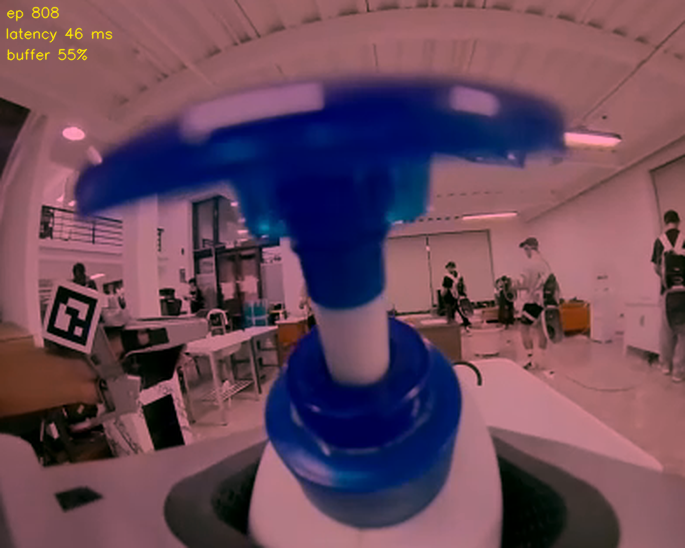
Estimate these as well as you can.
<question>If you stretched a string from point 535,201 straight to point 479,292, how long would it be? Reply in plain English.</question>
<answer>Measured in 3D, the distance from point 535,201 to point 479,292 is 2.1 m.</answer>
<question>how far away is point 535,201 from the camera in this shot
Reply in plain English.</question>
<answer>Measured from the camera, point 535,201 is 4.2 m away.</answer>
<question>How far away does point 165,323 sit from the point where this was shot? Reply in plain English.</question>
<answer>Point 165,323 has a depth from the camera of 0.3 m.</answer>
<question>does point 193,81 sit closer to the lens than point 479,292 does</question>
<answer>Yes</answer>
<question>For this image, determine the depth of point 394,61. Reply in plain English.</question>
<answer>The camera sees point 394,61 at a depth of 1.7 m.</answer>
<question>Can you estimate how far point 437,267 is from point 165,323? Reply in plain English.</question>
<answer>A string stretched from point 165,323 to point 437,267 would measure 5.3 m.</answer>
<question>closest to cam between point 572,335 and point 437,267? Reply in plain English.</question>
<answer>Weighing point 572,335 against point 437,267 for camera distance, the nearer is point 572,335.</answer>
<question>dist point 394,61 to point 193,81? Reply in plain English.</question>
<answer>The direct distance between point 394,61 and point 193,81 works out to 1.5 m.</answer>
